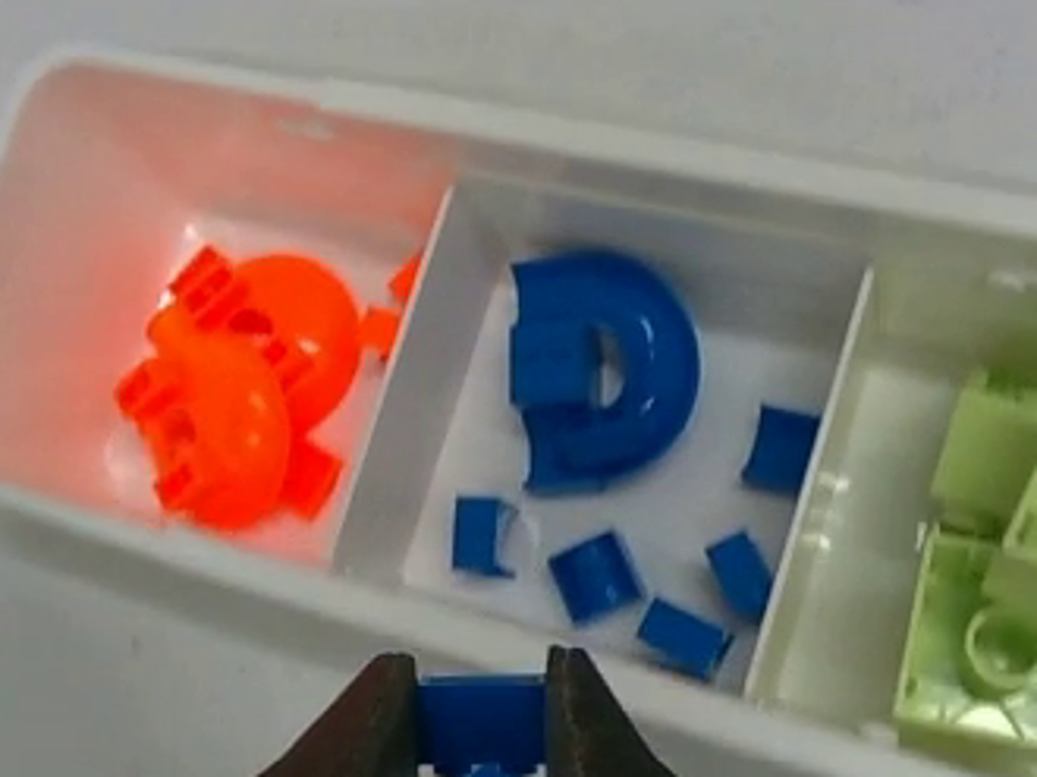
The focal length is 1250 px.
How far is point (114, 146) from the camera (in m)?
0.287
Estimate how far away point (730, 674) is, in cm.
25.5
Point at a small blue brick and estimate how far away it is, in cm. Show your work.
Location: (686, 637)
Opposite edges: (642, 620), (721, 660)
Apparent size = sqrt((721 - 642)**2 + (660 - 620)**2) = 89 px
Physical size ~ 1.8 cm
Depth = focal length * physical size / apparent size = 1250 * 1.8 / 89 = 25.3 cm
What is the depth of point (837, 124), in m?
0.277
